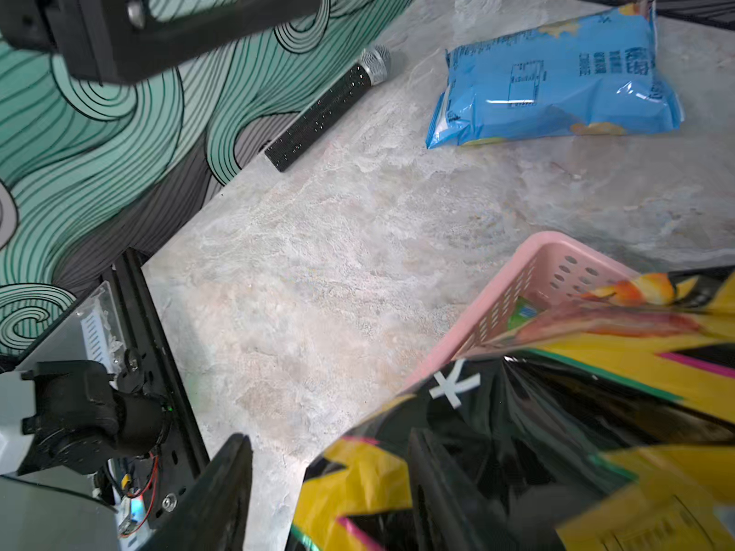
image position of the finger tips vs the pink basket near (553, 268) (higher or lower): lower
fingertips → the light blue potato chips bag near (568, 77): 36.7 cm
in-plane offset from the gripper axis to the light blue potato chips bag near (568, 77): 22.3 cm to the right and 11.1 cm up
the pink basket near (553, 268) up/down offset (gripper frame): 2.3 cm down
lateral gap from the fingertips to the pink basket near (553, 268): 18.5 cm to the right
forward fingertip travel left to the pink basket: 16.6 cm
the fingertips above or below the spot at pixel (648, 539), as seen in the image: above
